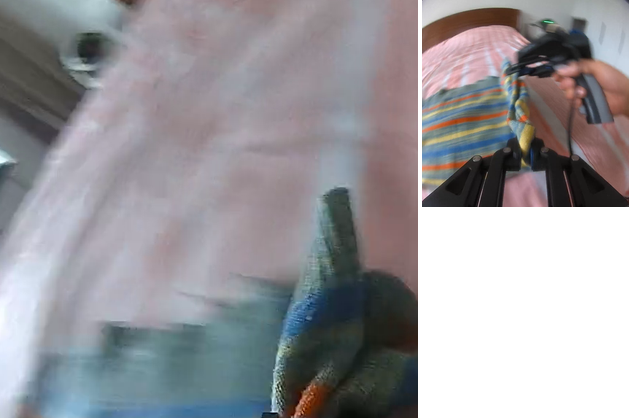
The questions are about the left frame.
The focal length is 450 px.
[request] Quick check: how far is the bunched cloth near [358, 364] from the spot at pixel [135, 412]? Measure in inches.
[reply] approx 6.4in
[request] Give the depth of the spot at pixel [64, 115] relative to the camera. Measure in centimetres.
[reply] It's roughly 227.5cm from the lens.
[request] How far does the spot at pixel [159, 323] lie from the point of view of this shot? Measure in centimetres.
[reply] It's roughly 26.3cm from the lens.
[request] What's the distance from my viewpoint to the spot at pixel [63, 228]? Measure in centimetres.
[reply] 59.0cm from the camera.
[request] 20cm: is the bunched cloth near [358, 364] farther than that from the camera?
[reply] no
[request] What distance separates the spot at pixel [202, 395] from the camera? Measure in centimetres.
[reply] It's 19.2cm away.
